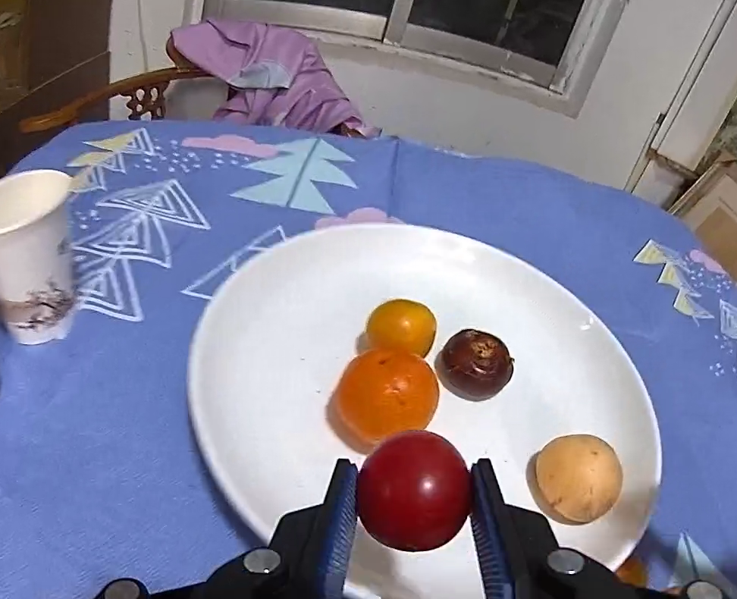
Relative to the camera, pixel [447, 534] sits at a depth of 106 mm.
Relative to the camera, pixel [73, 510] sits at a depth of 165 mm.
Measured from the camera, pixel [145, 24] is 1023 mm away.
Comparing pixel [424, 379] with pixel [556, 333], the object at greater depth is pixel [556, 333].
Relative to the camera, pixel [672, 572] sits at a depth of 188 mm.
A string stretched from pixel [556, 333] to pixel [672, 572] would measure 174 mm.
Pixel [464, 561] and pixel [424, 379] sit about 84 mm from each other.
